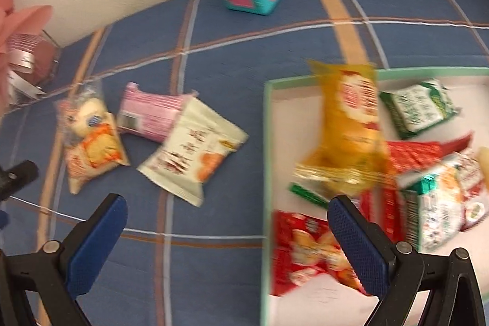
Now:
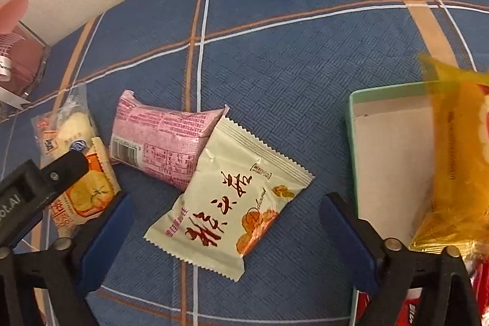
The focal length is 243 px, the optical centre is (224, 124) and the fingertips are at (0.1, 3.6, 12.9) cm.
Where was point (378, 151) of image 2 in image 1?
[292, 121]
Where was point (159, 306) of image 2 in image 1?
[141, 232]
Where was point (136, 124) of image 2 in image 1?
[137, 102]
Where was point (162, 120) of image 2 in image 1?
[154, 99]
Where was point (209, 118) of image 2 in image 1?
[184, 98]
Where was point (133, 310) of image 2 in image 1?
[123, 239]
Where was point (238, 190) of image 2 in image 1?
[199, 140]
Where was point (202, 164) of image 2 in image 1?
[178, 125]
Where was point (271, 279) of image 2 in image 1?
[219, 202]
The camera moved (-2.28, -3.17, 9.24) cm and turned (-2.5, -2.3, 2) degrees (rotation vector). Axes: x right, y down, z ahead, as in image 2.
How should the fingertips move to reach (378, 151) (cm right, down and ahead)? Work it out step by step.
Same point in image 1: (292, 121)
Lens distortion: too large to triangulate
Depth ≈ 12.7 cm
Right of the camera ≈ 9.4 cm
Down from the camera ≈ 1.6 cm
From the fingertips = (right, down, depth) - fingertips = (9.4, 1.6, 12.7) - (0.1, 3.6, 12.9) = (9.3, -2.0, -0.2) cm
Would closing now pinch that exact spot? no
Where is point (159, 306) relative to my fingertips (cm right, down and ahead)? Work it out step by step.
Same point in image 1: (141, 232)
Lens distortion: too large to triangulate
Depth ≈ 13.9 cm
Right of the camera ≈ -4.9 cm
Down from the camera ≈ 13.7 cm
From the fingertips = (right, down, depth) - fingertips = (-4.9, 13.7, 13.9) - (0.1, 3.6, 12.9) = (-5.0, 10.1, 1.0) cm
Would closing now pinch that exact spot? no
